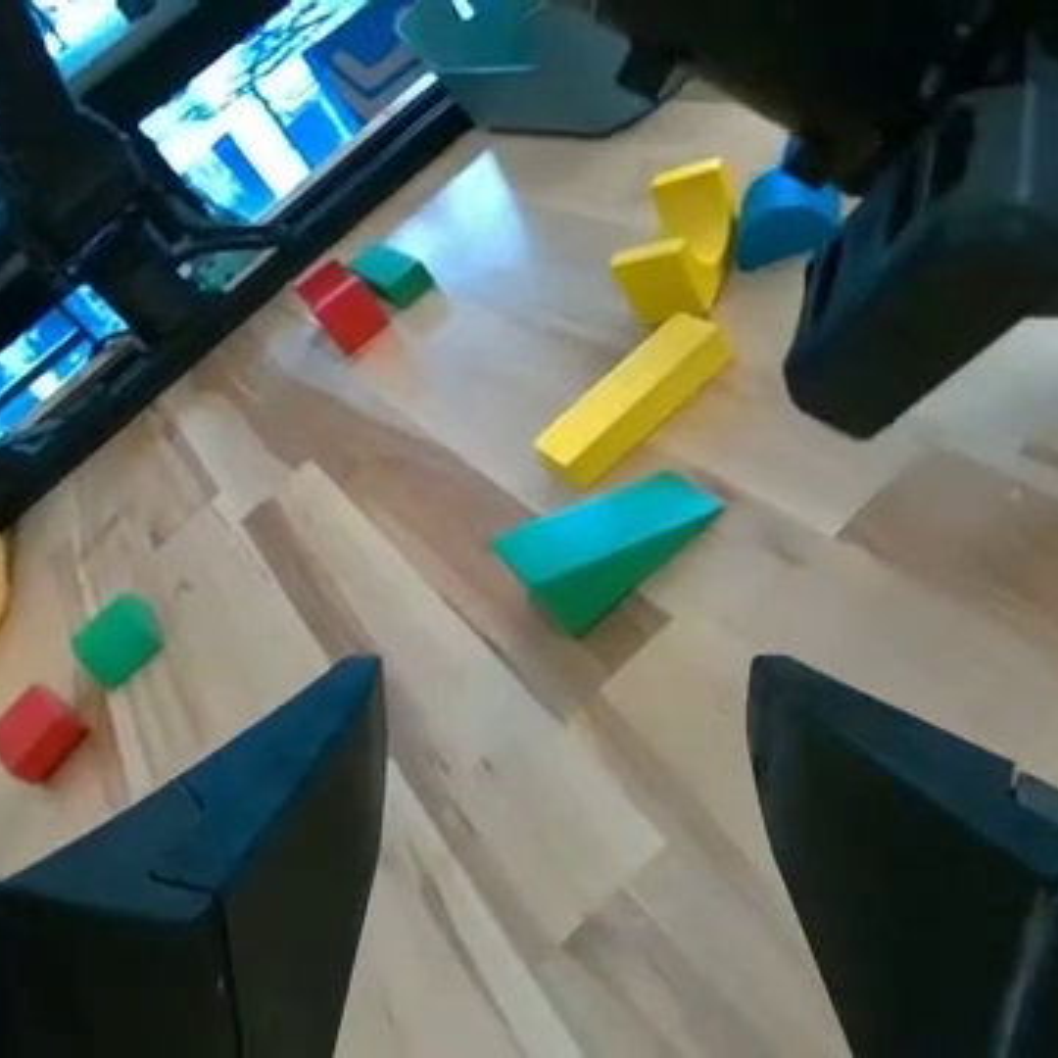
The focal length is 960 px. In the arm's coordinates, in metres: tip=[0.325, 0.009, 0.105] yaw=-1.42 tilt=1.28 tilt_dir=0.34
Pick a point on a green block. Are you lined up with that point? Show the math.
Green block: pixel (583, 553)
Going straight down, the gripper lands at: (890, 1053)
Gap right in the picture ≈ -0.038 m
Gap up in the picture ≈ 0.135 m
Picture right, in the arm's axes = (cos(yaw), sin(yaw)) = (cos(-1.42), sin(-1.42)) = (0.150, -0.989)
Picture up, in the arm's axes = (-sin(yaw), cos(yaw)) = (0.989, 0.150)
Move = gap right * picture right + gap up * picture up = -0.038 * (0.150, -0.989) + 0.135 * (0.989, 0.150) = (0.128, 0.058) m
New position = tip + move = (0.325, 0.009) + (0.128, 0.058) = (0.453, 0.067) m
Distance to move = sqrt(0.128^2 + 0.058^2) = 0.141 m
Lined up (within 0.02 m)? 0.141 >= 0.02, so no
